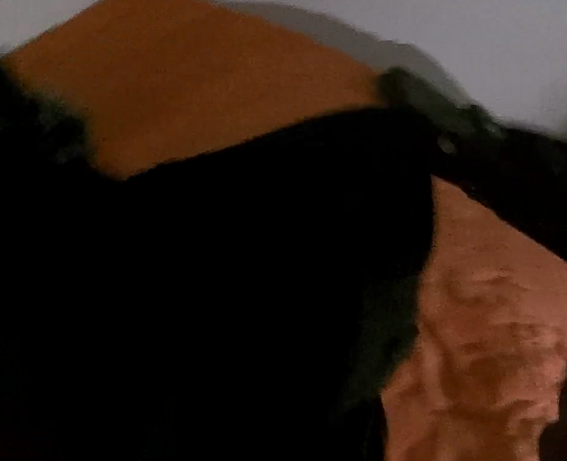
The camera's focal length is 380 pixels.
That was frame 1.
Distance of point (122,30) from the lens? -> 0.720 m
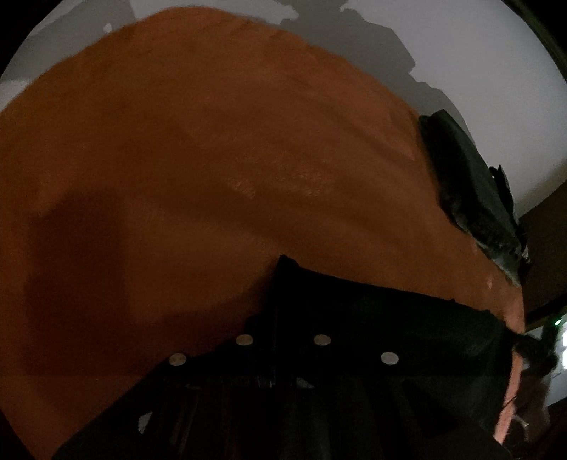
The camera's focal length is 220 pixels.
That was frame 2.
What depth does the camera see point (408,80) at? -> 0.500 m
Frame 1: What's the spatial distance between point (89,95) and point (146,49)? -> 0.223 m
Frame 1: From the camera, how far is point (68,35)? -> 0.649 m
